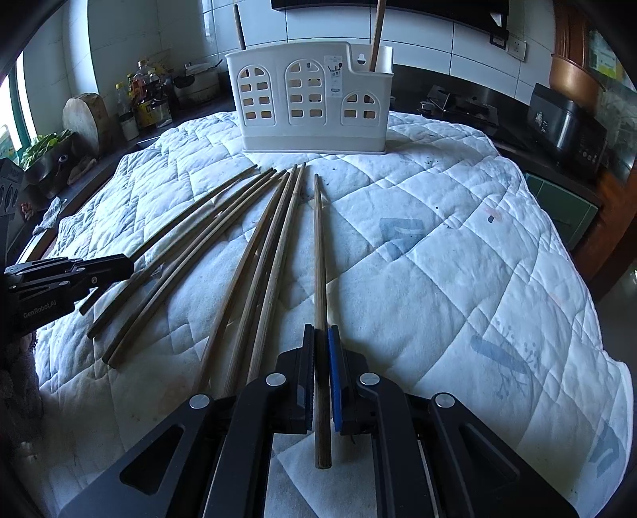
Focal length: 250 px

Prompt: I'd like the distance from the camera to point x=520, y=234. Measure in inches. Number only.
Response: 7.1

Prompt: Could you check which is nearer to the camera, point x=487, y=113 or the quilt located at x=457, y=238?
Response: quilt located at x=457, y=238

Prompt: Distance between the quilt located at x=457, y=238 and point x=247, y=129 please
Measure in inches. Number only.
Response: 10.9

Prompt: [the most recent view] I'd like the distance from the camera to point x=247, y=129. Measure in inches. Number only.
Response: 10.7

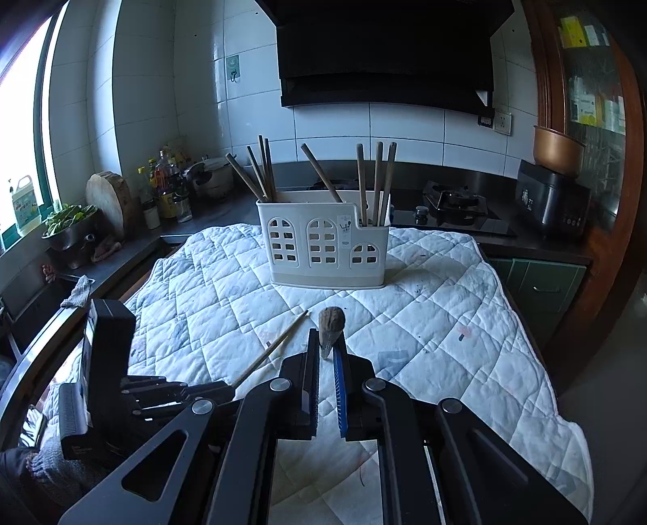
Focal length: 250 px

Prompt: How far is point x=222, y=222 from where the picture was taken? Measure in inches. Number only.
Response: 30.5

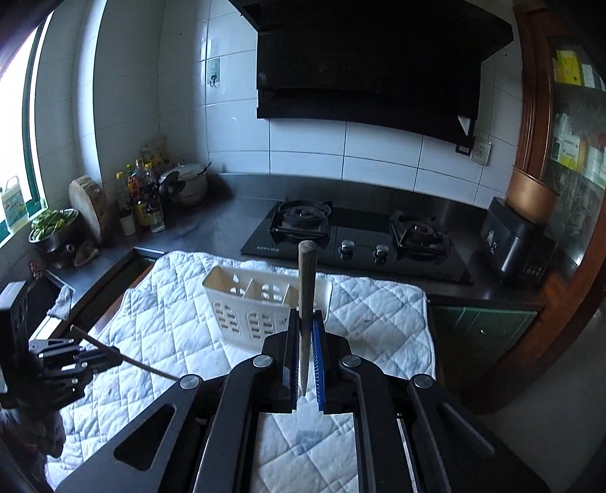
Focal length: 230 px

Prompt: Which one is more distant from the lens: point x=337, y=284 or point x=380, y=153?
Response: point x=380, y=153

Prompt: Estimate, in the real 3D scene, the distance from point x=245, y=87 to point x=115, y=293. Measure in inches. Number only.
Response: 38.9

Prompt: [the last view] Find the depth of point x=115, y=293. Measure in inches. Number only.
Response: 25.1

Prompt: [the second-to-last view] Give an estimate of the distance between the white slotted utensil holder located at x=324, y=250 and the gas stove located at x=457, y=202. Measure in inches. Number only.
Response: 24.8

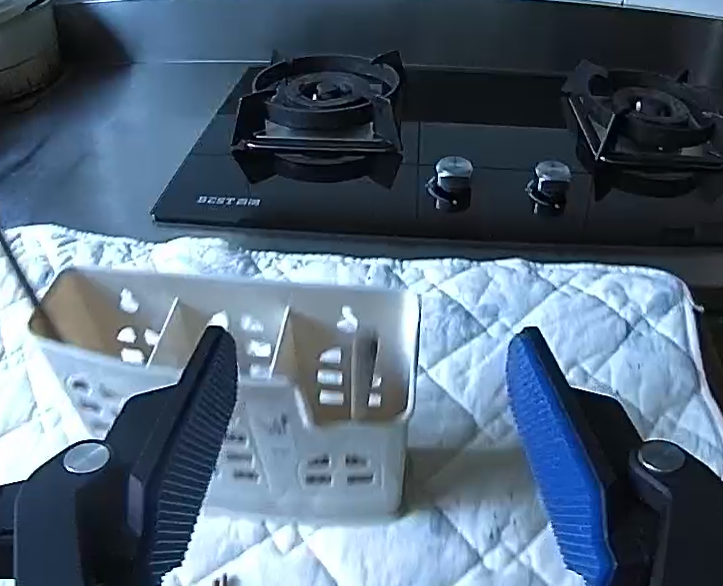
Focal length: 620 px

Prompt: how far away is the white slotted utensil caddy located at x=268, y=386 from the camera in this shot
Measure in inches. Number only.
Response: 10.4

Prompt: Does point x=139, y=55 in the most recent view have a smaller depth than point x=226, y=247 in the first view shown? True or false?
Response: False.

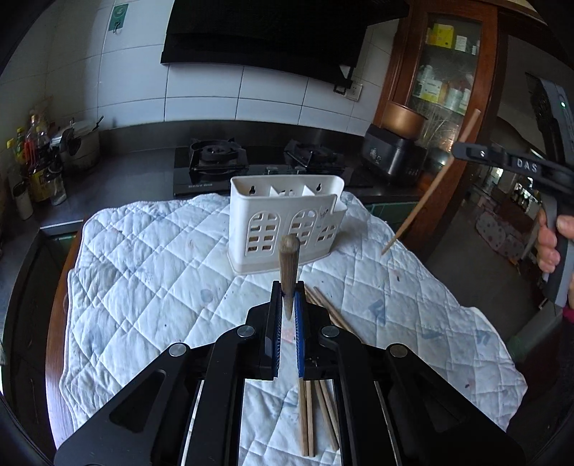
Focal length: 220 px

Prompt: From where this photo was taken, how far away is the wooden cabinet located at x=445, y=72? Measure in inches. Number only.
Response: 29.1

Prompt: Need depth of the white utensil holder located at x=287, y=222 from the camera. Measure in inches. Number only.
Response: 12.4

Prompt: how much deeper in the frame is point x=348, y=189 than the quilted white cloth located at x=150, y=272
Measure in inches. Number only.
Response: 19.3

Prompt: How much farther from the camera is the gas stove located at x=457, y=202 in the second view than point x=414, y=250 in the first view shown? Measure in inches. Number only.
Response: 22.4

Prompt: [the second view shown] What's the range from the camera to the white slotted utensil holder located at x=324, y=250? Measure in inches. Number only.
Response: 14.5

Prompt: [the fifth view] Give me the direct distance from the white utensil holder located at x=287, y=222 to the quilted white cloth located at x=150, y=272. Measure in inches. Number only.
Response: 9.3

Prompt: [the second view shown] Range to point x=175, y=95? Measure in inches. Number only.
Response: 35.2

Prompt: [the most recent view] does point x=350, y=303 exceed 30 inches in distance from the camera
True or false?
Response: False.

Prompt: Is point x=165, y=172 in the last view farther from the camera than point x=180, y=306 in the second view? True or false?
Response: True.

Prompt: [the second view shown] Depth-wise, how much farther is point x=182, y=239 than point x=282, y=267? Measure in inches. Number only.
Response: 12.9

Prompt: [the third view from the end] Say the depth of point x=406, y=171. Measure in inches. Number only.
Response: 35.0

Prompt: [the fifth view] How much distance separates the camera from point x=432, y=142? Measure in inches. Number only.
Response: 38.0

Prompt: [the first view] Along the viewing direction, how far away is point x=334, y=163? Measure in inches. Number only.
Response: 10.1

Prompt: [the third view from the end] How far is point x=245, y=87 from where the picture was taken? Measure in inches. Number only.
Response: 31.7

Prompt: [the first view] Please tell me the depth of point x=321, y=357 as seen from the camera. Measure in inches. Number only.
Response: 4.5

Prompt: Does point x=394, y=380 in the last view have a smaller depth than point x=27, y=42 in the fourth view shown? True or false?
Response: True.

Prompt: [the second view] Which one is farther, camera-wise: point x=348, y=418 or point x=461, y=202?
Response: point x=461, y=202

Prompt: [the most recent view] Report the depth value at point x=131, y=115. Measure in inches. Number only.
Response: 26.2

